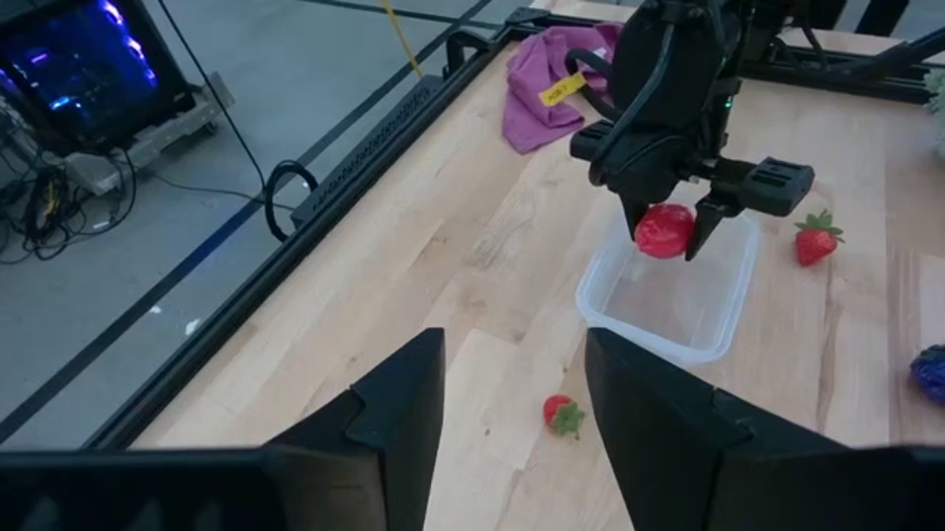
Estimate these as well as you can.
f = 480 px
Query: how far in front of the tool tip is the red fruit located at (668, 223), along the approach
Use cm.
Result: Roughly 29.1 centimeters
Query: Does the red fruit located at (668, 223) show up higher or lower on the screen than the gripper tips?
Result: Higher
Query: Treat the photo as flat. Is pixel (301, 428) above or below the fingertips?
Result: Below
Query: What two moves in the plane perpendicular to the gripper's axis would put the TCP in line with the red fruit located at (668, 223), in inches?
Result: 5.8 inches right; 1.7 inches down
